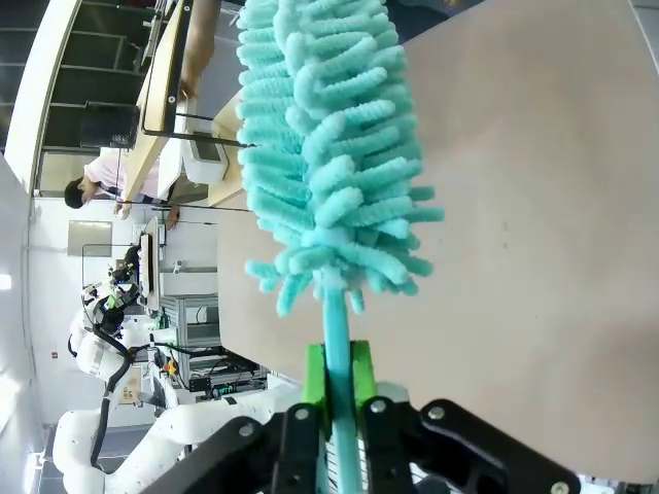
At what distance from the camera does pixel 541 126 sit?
0.359 metres

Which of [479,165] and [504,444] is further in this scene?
[479,165]

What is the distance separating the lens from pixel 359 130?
11.6 centimetres

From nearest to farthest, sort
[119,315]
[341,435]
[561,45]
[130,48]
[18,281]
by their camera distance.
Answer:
[341,435] < [561,45] < [119,315] < [18,281] < [130,48]

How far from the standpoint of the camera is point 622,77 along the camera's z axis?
26.9 centimetres

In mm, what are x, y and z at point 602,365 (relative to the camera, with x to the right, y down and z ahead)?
(285, 116, 300)

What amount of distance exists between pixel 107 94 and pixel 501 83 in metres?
6.325

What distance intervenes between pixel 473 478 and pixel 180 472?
0.076 metres

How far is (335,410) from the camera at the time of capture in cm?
12.4

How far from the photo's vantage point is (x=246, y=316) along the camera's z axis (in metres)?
0.998

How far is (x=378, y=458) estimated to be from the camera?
0.270ft

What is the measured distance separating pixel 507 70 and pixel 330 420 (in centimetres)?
45.1

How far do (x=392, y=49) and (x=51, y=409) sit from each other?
6.690 meters

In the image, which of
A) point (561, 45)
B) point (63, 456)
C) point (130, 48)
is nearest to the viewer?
point (561, 45)

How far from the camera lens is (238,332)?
40.95 inches

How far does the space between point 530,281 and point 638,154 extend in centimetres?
18.9

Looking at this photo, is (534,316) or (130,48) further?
(130,48)

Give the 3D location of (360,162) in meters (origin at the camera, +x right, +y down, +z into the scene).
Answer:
(0.010, -0.030, 0.117)

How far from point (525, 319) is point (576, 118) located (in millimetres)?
235

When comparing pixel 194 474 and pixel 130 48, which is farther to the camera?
pixel 130 48

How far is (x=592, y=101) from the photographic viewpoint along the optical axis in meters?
0.303

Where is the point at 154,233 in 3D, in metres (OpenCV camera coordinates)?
(-1.118, -0.137, 2.193)

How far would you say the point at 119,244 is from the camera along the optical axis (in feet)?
17.415
